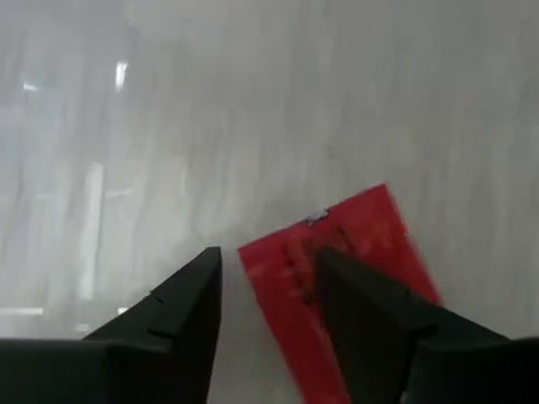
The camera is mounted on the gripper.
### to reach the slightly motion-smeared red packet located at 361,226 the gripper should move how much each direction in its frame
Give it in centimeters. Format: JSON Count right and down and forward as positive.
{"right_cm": 3, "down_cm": -1, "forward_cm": 1}

